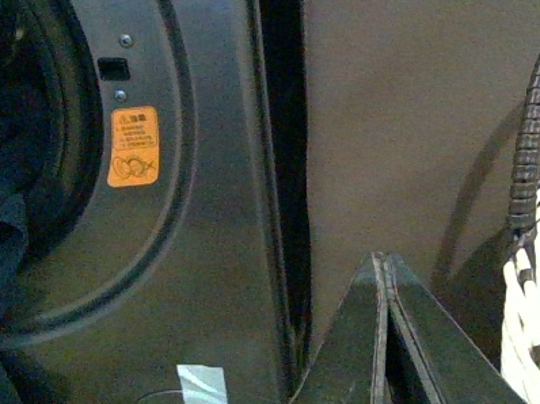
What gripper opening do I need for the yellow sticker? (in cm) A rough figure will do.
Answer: Approximately 3 centimeters.
